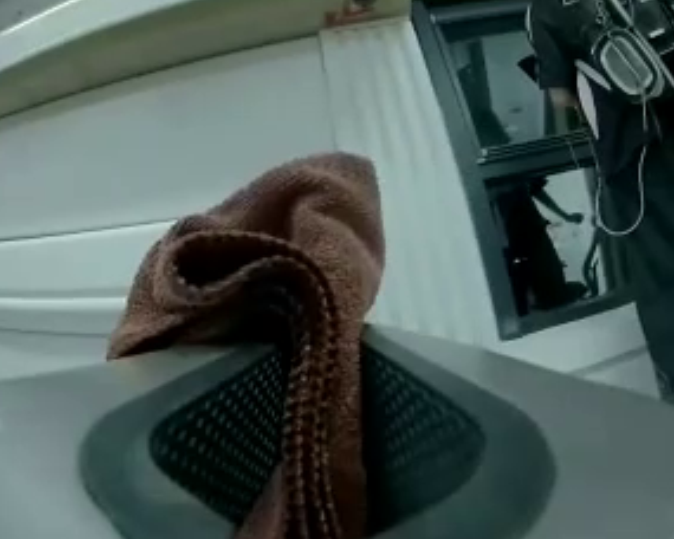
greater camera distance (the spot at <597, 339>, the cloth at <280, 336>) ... spot at <597, 339>
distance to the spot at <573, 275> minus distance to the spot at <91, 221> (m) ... 1.037
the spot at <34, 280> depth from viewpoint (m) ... 0.166
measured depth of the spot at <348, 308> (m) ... 0.109
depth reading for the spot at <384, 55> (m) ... 0.151
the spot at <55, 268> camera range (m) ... 0.164
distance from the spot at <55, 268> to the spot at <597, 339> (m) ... 1.350
